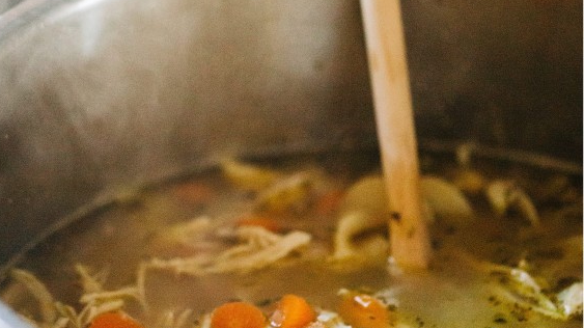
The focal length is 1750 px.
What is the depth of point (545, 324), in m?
0.636
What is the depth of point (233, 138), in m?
0.741
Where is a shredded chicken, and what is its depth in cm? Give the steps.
Pixel: (241, 252)
Endpoints: (149, 267), (310, 238)
Span in the image = √((310 - 149)² + (267 - 238)²) = 164 px
Physical span ≈ 6.4 cm
Depth = focal length × physical span / span in the image = 1750 × 6.4 / 164 = 68.3 cm
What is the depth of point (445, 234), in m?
0.698
